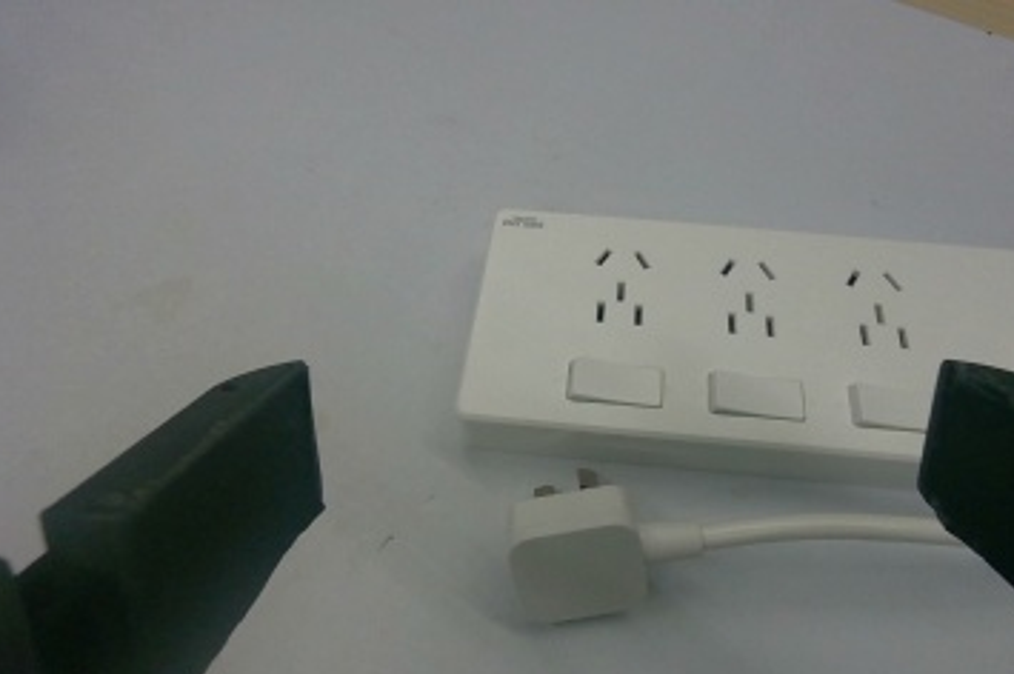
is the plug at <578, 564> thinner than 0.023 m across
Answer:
no
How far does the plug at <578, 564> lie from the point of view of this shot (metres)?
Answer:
0.164 m
